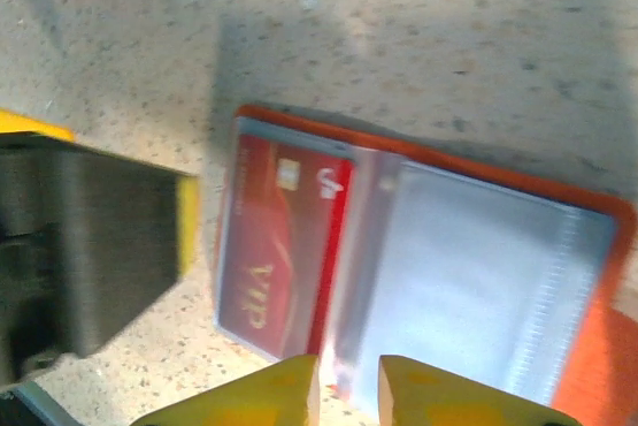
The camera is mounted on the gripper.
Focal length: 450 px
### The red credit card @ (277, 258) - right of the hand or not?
no

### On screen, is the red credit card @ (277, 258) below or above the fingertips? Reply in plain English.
In the picture, the red credit card @ (277, 258) is above the fingertips.

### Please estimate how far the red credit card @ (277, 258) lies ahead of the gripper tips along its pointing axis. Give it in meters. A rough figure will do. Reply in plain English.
Measured along the approach axis, the fingertips are short of the red credit card @ (277, 258) by 0.08 m.

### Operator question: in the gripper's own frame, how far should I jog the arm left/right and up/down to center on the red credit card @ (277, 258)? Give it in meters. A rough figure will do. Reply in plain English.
To center the red credit card @ (277, 258) on the tool axis, the gripper moves 0.03 m to the left and 0.02 m down.

